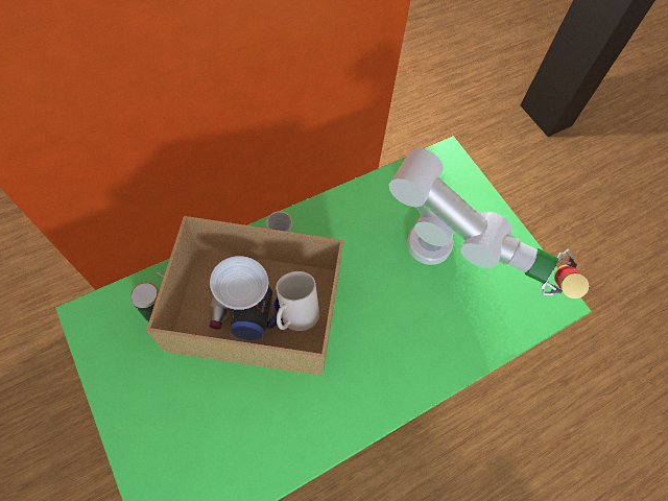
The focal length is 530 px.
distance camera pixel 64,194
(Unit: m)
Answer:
1.58
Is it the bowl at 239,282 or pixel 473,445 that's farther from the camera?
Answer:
pixel 473,445
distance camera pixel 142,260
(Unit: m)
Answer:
2.07
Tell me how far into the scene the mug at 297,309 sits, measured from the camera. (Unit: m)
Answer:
1.21
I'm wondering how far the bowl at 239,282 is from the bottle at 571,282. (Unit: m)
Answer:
0.79
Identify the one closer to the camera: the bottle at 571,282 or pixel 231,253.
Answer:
bottle at 571,282
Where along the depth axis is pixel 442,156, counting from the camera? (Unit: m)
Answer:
1.66
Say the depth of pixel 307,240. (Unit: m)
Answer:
1.33
